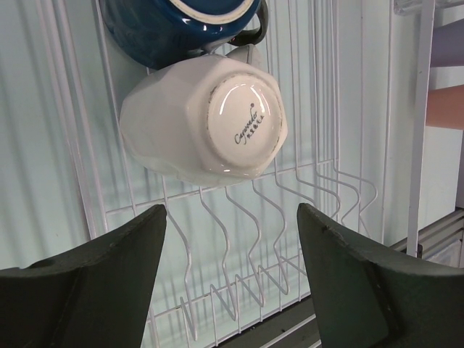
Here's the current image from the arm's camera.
Q: If the dark blue mug at (x=162, y=32) slid sideways at a constant speed, which way, left or right, would get it out of the photo sooner?
A: left
Q: Sliding a ruler held flat across the picture from its top edge downward, which of the white mug at (x=204, y=122) or the dark blue mug at (x=162, y=32) does the ruler reach first?
A: the dark blue mug
Q: Should a rope on the dark blue mug at (x=162, y=32) be pulled rightwards to centre it in the frame?
A: yes
